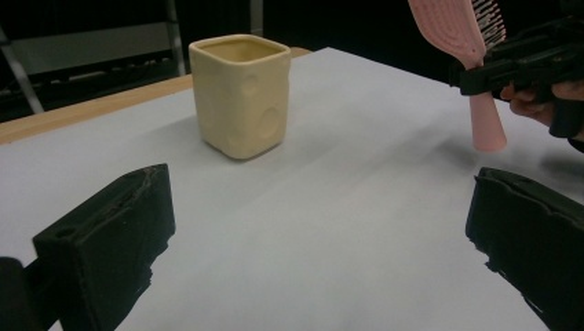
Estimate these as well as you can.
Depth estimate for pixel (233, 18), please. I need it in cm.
240.0
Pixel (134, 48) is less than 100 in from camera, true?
Yes
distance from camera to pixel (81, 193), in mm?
274
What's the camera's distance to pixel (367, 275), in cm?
23.0
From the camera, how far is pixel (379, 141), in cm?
38.6
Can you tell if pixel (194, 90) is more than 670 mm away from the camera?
No
